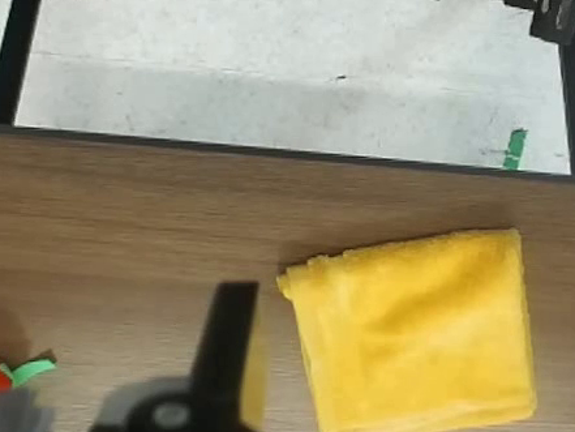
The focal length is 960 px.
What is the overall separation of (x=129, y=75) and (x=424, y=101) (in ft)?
1.36

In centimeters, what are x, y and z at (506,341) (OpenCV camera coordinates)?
(16.4, 9.4, 70.4)

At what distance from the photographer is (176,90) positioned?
1.36m

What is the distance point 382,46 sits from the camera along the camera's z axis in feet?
4.34

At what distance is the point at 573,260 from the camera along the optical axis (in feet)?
2.27

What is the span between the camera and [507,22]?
1.30 metres

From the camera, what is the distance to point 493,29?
1305mm

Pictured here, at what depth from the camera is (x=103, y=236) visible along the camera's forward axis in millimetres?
686

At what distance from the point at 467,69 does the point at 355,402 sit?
0.72 metres

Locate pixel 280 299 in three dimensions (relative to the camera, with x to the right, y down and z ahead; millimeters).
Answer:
(-4, 62, 712)

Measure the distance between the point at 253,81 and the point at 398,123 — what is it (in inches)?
8.43

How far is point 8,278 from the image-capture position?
703mm

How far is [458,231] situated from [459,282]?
1.47 inches

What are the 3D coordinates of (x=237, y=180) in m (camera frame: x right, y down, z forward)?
(-0.034, -0.025, 0.668)

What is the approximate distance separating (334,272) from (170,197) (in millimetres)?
128

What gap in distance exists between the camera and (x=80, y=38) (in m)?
1.33

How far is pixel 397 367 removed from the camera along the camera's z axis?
28.40 inches

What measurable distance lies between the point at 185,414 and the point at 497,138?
1.30 m
